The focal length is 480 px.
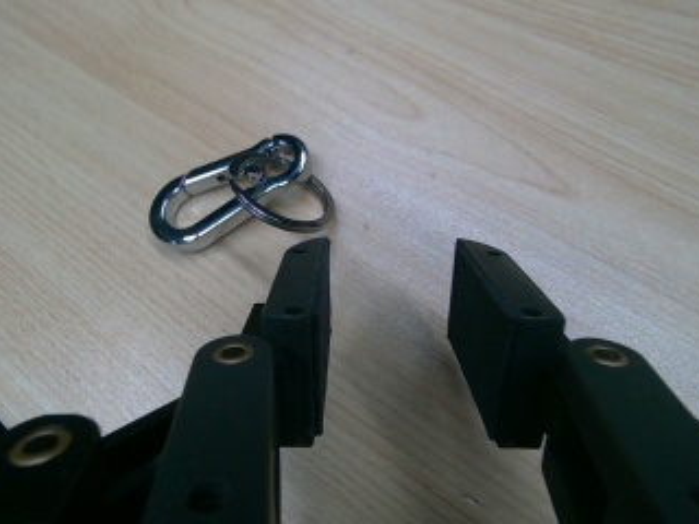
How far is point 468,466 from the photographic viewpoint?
10.3 cm

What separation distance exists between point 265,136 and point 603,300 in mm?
105

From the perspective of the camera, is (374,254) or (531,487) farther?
(374,254)

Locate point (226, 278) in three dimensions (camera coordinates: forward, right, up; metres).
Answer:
(0.128, -0.033, -0.004)

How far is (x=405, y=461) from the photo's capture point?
0.105 m

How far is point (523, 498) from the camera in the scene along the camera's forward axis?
9.9 cm

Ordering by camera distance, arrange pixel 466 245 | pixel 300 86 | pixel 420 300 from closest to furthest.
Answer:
pixel 466 245, pixel 420 300, pixel 300 86

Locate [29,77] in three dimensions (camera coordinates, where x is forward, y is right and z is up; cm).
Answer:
(16.8, -11.4, 6.6)

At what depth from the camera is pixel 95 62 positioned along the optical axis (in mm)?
168

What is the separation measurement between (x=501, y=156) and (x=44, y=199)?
0.450 feet

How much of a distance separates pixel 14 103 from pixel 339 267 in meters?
0.132

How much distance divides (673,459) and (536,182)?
92 mm

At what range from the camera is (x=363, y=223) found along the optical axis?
0.427ft

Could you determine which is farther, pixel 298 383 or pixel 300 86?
pixel 300 86

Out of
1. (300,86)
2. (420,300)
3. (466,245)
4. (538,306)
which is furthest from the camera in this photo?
(300,86)

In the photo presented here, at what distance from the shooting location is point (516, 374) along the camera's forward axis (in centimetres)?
7.3

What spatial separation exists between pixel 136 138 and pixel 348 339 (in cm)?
9.6

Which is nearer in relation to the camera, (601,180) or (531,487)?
(531,487)

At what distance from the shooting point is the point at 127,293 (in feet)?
0.422

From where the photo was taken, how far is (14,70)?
17.1cm

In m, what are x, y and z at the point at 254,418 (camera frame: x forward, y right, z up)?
(0.057, -0.011, -0.019)

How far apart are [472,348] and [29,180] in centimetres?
14.4

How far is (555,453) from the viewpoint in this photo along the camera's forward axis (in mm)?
70
